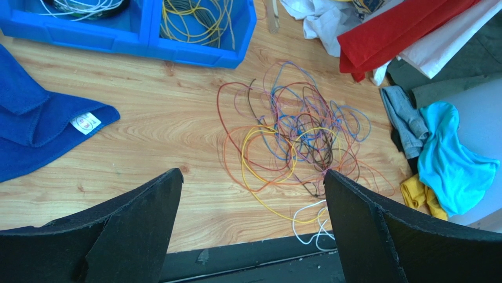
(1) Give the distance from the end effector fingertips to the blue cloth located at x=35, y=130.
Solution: approximately 29.7 centimetres
